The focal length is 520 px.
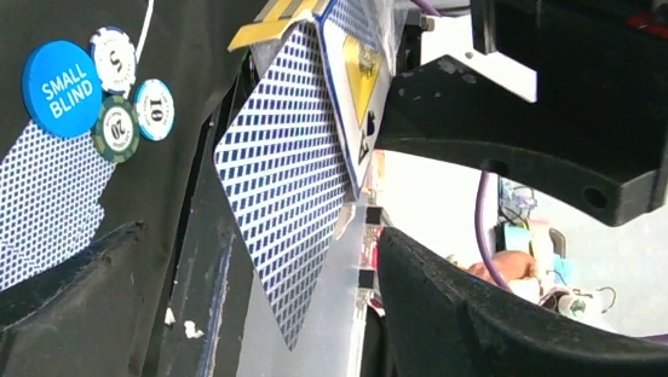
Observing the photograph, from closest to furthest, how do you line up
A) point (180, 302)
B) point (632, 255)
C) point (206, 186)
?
point (180, 302)
point (206, 186)
point (632, 255)

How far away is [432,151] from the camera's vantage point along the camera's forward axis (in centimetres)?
20.0

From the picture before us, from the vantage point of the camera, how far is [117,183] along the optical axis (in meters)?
0.302

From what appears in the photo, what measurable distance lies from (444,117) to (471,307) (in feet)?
0.406

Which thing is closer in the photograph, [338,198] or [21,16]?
[338,198]

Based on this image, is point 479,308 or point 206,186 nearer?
point 479,308

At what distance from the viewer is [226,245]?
0.437 meters

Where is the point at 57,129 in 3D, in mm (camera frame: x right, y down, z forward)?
(-140, -30, 249)

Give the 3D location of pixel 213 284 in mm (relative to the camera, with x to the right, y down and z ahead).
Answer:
(-99, 78, 421)

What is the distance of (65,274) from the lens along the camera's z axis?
102 millimetres

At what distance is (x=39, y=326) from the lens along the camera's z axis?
7.3cm

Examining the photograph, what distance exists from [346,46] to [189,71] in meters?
0.246

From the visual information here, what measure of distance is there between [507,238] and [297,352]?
1850 millimetres

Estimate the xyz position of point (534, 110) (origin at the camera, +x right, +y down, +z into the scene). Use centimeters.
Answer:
(7.1, -2.8, 19.6)

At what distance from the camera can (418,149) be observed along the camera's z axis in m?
0.200

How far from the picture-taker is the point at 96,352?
0.302 ft

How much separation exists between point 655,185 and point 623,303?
2554 millimetres

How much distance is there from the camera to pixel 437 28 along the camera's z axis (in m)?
0.416

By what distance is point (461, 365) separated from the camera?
0.261 ft

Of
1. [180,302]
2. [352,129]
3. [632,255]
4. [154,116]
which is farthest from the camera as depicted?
[632,255]

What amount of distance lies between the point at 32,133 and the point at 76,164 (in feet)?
0.111

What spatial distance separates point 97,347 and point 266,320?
44.0 cm

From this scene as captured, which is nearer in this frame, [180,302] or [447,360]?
[447,360]
